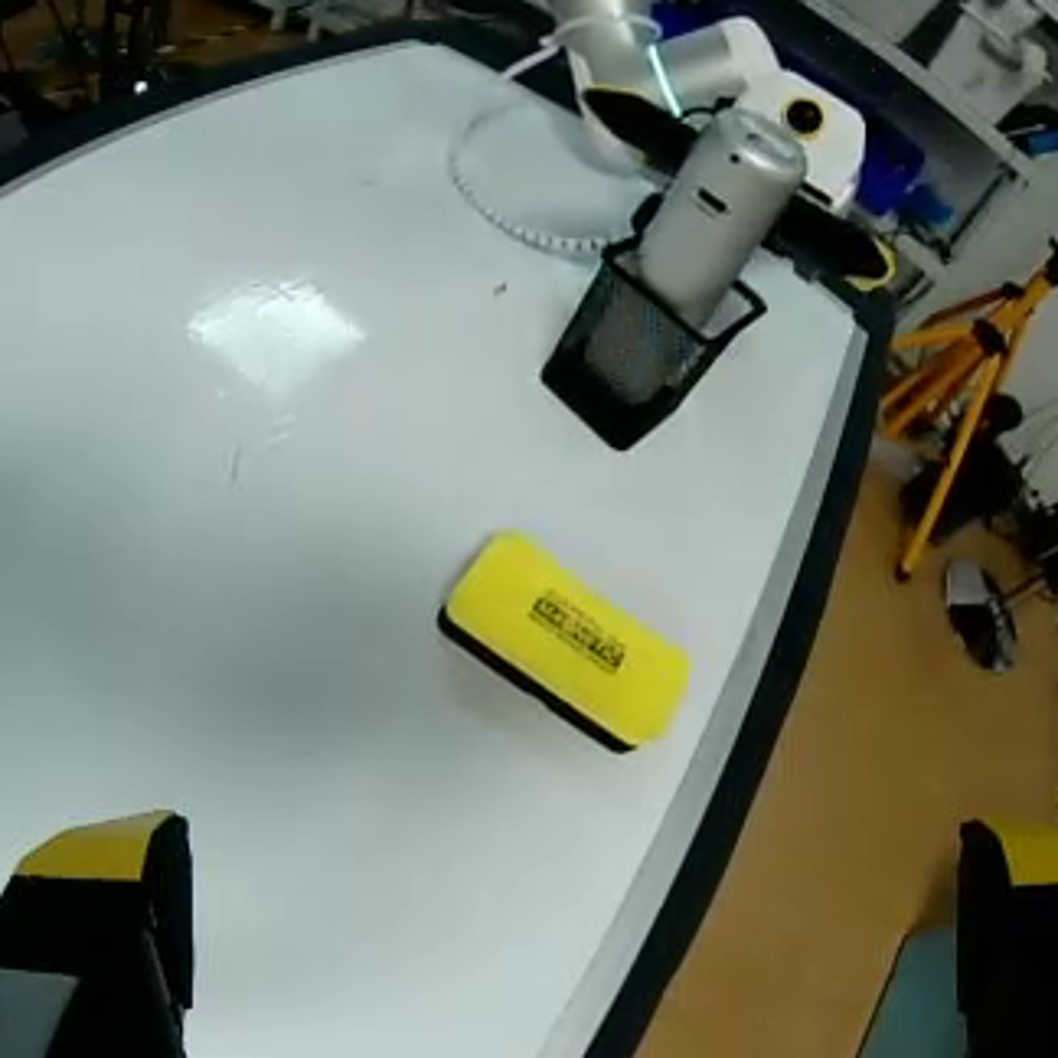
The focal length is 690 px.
End to end, the eraser near (566, 638) spans about 4.4 inches.
